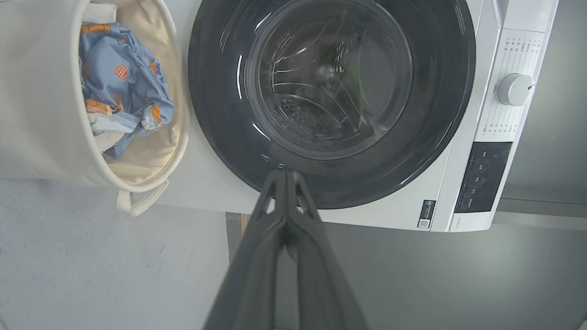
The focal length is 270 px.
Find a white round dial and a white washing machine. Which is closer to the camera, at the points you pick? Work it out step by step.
White round dial: at (516, 88), depth ≈ 42.2 cm
White washing machine: at (435, 195), depth ≈ 52.1 cm
Compare the depths: 42.2 < 52.1
Closer: white round dial
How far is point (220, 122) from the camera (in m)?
0.516
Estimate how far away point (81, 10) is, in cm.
26.1
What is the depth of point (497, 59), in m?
0.422
